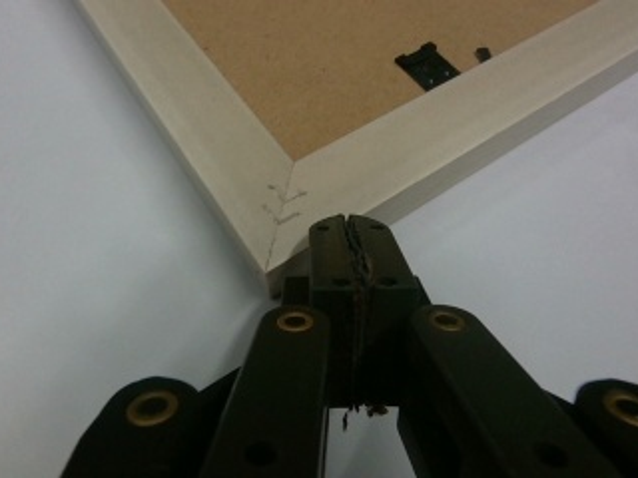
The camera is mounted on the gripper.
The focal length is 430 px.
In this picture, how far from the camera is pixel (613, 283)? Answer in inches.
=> 6.2 inches
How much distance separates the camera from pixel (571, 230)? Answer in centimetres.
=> 16.8 centimetres
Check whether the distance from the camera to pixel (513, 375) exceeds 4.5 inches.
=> No
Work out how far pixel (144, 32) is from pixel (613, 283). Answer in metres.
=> 0.205 metres
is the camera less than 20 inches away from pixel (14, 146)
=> Yes
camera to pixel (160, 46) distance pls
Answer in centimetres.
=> 17.1 centimetres
